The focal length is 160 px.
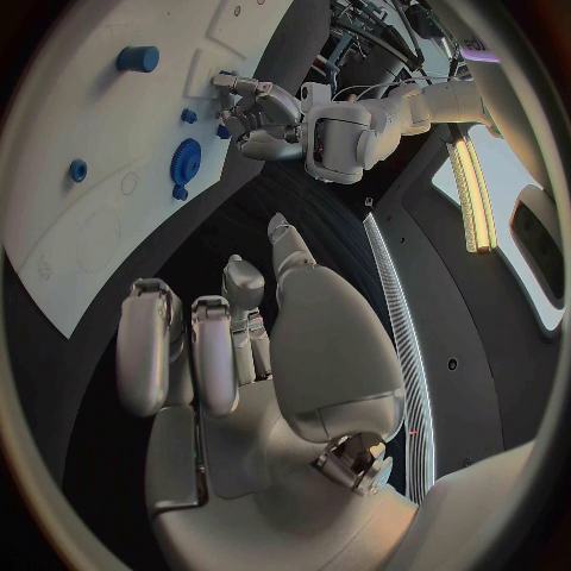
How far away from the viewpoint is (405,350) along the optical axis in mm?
1160

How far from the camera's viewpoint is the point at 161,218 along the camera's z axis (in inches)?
8.40

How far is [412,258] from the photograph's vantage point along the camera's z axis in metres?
1.451

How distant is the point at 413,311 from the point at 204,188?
5.760 feet

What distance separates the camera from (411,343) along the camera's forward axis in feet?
3.724

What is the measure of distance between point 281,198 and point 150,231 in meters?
1.186

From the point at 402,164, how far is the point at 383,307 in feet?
7.653

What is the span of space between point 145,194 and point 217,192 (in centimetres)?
26.8

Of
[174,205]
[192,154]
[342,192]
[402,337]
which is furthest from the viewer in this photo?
[342,192]

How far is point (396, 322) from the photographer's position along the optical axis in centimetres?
135.8

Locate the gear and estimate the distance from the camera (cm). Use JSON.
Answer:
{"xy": [184, 161], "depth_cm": 18.0}

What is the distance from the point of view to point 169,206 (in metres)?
0.220

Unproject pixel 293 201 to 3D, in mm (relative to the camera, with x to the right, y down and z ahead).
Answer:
(108, -594, 1358)

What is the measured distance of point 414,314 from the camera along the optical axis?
3.955 ft

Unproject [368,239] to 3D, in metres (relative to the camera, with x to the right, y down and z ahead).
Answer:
(1.418, -0.587, 2.354)

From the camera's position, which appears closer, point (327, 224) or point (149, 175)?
point (149, 175)

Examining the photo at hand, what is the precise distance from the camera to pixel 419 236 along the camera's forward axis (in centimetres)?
144.6
